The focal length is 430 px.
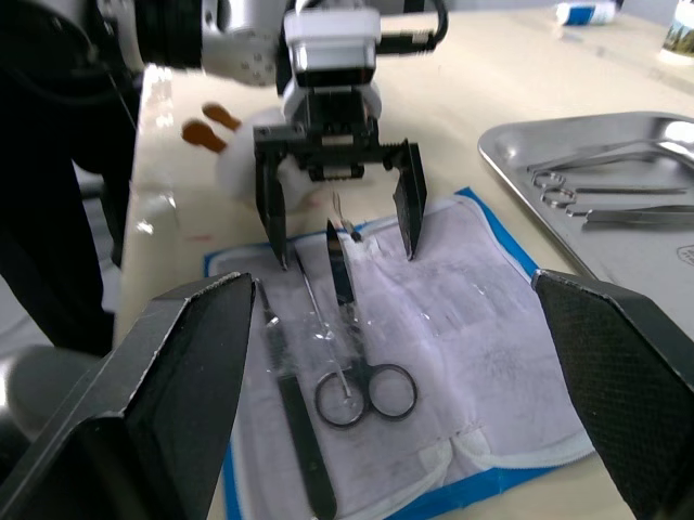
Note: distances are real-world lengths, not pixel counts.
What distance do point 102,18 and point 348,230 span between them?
207mm

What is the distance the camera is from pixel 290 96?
264mm

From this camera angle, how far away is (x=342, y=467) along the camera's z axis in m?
0.166

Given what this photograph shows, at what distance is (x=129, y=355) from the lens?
0.060 m

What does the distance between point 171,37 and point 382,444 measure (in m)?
0.284

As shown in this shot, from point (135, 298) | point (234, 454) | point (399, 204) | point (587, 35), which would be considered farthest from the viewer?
point (587, 35)

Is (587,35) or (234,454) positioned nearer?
(234,454)

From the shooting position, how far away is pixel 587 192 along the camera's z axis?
1.054 ft

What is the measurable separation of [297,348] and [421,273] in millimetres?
83

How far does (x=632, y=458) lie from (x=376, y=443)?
11.9cm

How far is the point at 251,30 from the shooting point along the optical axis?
27.8 cm

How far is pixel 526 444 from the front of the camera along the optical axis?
0.568 feet

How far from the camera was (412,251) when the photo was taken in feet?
0.819

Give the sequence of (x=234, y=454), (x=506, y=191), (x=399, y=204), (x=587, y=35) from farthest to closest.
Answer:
(x=587, y=35), (x=506, y=191), (x=399, y=204), (x=234, y=454)

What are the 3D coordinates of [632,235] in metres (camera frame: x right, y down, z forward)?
(0.192, -0.014, 0.285)

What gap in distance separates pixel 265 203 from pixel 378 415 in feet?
0.443

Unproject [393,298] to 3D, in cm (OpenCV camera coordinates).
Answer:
(2.4, 2.2, 23.0)

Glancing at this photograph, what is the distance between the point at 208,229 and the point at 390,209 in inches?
4.88

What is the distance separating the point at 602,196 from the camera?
318 mm

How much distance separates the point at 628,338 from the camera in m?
0.067

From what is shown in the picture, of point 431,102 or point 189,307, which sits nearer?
point 189,307

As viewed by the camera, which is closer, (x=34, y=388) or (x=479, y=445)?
(x=479, y=445)

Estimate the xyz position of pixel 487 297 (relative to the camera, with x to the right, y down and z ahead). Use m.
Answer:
(0.075, 0.022, 0.230)
